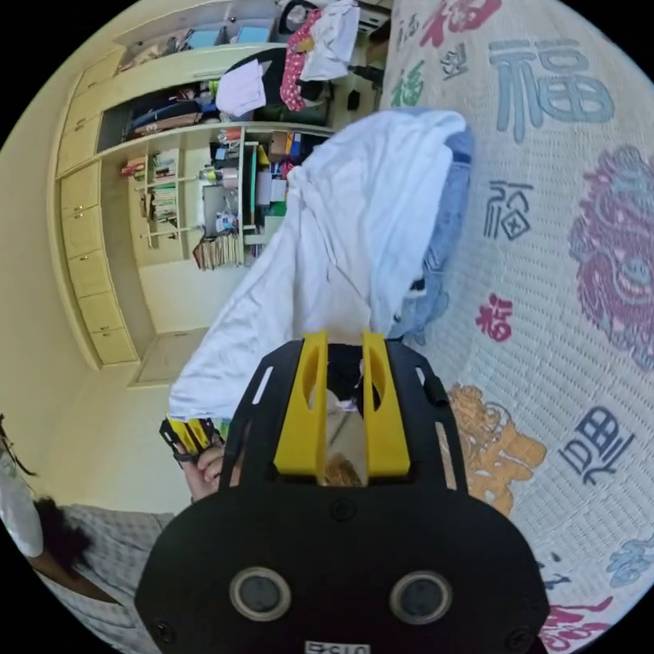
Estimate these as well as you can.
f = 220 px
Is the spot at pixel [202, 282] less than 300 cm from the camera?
Yes.
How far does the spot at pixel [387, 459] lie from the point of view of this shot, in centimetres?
Roughly 5.7 cm from the viewpoint.
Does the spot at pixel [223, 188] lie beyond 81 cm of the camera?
Yes.
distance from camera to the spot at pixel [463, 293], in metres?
Roughly 0.199 m from the viewpoint.
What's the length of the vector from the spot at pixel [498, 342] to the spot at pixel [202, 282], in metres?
Just about 2.314 m.
